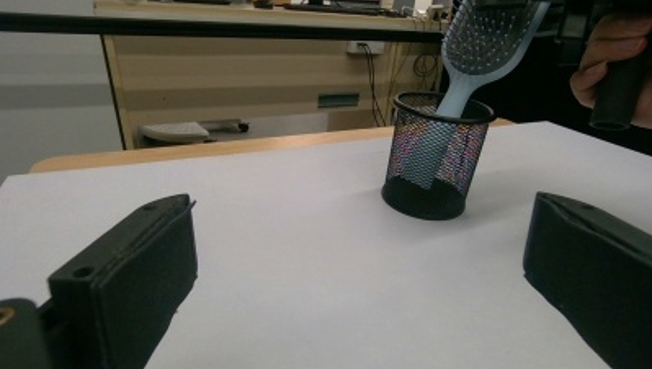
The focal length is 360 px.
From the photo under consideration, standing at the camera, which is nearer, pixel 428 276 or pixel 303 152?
pixel 428 276

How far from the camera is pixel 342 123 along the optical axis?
1.90m

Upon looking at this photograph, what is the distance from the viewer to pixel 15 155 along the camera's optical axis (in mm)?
1146

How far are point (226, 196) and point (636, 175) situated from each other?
1.691 feet

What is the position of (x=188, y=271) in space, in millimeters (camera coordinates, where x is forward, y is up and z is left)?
(90, -22, 35)

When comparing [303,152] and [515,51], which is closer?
[515,51]

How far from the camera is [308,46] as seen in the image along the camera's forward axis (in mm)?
1447

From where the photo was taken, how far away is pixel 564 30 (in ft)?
0.95

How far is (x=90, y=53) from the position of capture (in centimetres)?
112.9

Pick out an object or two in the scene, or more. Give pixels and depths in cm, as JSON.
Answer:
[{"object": "cup", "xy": [438, 157], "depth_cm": 30.2}]

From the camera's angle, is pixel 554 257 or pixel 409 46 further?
pixel 409 46

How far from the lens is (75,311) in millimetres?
58

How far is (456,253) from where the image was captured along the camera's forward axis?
0.29 metres

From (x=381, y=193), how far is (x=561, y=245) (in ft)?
0.95

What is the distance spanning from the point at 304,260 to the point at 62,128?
128.4cm

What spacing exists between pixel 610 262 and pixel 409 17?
5.607 ft

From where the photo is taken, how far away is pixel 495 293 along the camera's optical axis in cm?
25.0

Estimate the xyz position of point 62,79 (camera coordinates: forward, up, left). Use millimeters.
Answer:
(1123, 340, 849)
